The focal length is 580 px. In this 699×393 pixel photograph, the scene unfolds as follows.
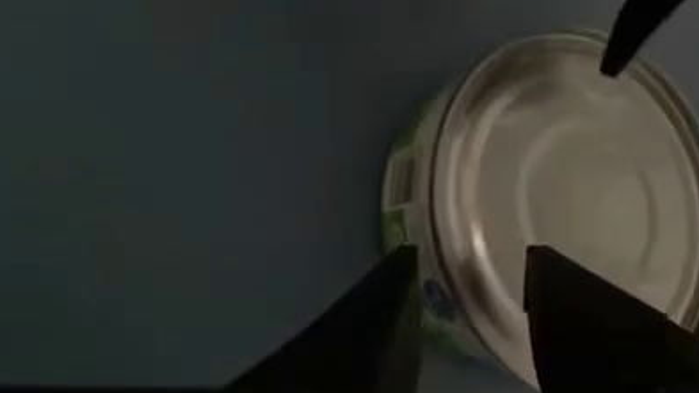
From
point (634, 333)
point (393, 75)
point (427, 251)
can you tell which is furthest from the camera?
point (393, 75)

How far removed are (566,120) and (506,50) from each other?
2.2 cm

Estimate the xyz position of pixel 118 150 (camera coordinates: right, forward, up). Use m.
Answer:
(-0.048, 0.127, 0.010)

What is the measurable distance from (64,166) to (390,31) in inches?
3.28

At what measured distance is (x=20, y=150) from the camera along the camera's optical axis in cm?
12.1

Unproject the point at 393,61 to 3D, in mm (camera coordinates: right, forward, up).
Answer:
(12, 151, 36)

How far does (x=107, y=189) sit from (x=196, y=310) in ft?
0.102

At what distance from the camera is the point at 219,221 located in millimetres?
132

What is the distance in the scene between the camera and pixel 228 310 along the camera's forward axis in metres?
0.130

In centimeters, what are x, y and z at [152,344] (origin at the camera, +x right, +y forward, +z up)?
(-4.0, 12.4, -3.0)

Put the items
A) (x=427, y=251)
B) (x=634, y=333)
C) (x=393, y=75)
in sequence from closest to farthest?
(x=634, y=333), (x=427, y=251), (x=393, y=75)

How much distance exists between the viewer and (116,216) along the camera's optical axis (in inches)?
4.92

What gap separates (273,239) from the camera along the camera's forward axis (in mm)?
135

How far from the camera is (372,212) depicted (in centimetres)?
14.4

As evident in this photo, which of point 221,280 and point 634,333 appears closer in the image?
point 634,333

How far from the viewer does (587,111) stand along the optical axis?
0.133 m

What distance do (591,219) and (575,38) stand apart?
1.71 inches

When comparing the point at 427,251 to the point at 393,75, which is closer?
the point at 427,251

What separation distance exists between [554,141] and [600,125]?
0.014 meters

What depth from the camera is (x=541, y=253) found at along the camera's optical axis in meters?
0.096

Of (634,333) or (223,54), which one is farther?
(223,54)

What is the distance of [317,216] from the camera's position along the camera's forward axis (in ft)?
0.457
